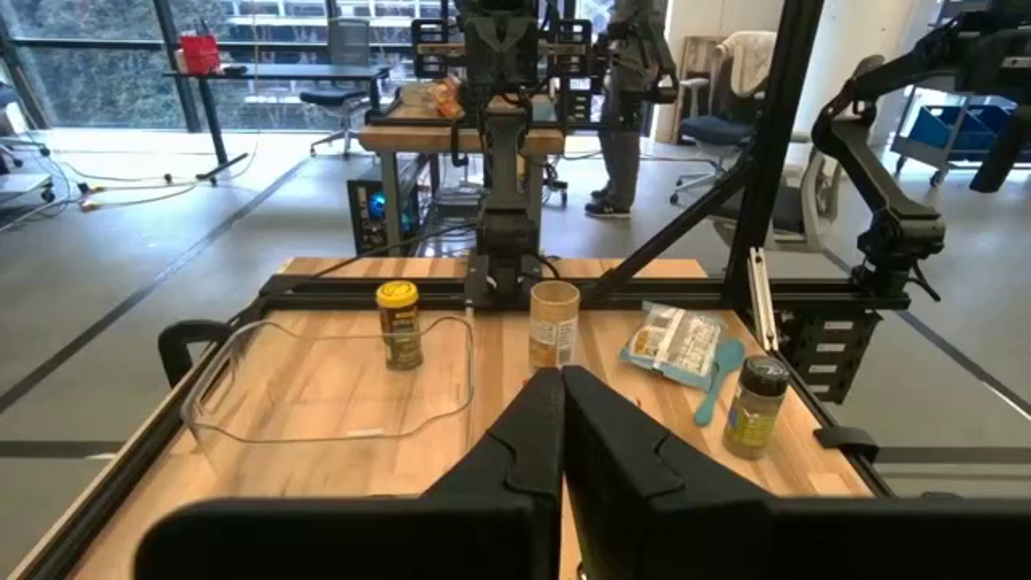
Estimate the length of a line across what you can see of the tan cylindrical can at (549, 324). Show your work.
Real span: about 5.4 cm
Opposite edges: (531, 323), (576, 326)
Span in the image = sqrt((576 - 531)^2 + (326 - 323)^2) = 45 px
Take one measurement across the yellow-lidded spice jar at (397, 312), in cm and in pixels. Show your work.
Real span: about 11.6 cm
Opposite edges: (396, 281), (401, 369)
Span in the image = sqrt((401 - 396)^2 + (369 - 281)^2) = 88 px
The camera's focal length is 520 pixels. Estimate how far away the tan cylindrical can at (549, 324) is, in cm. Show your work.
Depth = focal length * real span / span in the image = 520 * 5.4 / 45 = 62.4 cm
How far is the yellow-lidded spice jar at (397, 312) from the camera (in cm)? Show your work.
Depth = focal length * real span / span in the image = 520 * 11.6 / 88 = 68.5 cm
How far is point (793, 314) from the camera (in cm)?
82.0
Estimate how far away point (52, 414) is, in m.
1.845
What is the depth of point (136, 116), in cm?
452.1
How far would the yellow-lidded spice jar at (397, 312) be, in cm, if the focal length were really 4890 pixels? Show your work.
Depth = focal length * real span / span in the image = 4890 * 11.6 / 88 = 644.6 cm
